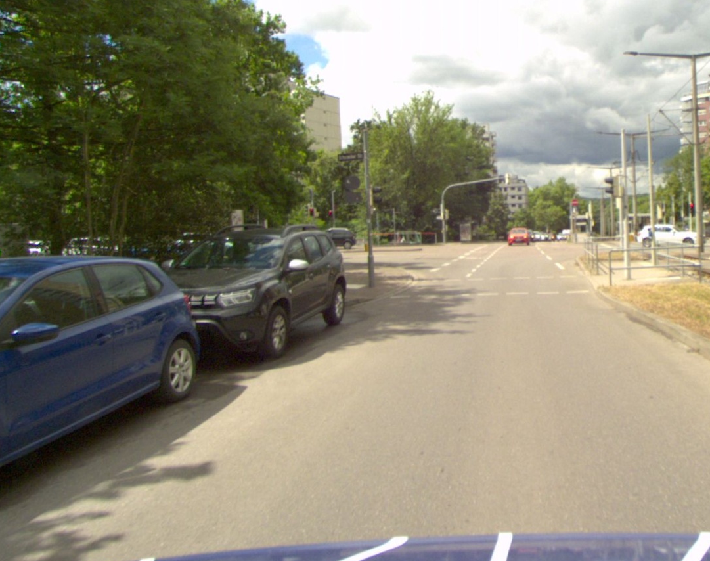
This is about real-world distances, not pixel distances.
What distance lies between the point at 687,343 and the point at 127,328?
240 inches

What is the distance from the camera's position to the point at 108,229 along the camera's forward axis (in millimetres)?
12566

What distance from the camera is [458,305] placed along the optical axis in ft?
43.1

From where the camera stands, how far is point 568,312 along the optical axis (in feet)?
35.5

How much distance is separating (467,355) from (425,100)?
192ft

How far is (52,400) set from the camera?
189 inches

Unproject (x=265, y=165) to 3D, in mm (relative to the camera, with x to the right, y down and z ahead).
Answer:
(-2028, -2891, 15825)

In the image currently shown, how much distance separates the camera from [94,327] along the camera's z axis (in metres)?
5.42

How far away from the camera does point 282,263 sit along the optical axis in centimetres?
868

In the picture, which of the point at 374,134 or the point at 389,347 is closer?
the point at 389,347

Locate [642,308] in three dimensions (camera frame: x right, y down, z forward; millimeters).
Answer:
(5176, 544, 9961)

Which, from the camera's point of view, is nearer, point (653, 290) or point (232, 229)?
point (653, 290)

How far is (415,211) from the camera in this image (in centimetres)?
6315

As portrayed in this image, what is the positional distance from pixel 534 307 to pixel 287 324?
5435 mm

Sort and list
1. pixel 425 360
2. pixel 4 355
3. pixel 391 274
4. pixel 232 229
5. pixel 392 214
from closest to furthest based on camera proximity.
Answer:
pixel 4 355 → pixel 425 360 → pixel 232 229 → pixel 391 274 → pixel 392 214

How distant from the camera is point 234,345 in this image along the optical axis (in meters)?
7.44

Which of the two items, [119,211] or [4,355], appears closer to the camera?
[4,355]

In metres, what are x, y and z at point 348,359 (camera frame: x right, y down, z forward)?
(0.01, 1.05, 8.33)

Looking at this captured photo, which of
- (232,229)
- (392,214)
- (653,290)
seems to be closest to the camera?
(653,290)

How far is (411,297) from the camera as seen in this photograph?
1498 centimetres

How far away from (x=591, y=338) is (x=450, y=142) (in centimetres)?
5823

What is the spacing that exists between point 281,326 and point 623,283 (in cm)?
1012

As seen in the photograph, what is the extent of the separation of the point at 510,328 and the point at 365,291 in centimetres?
723
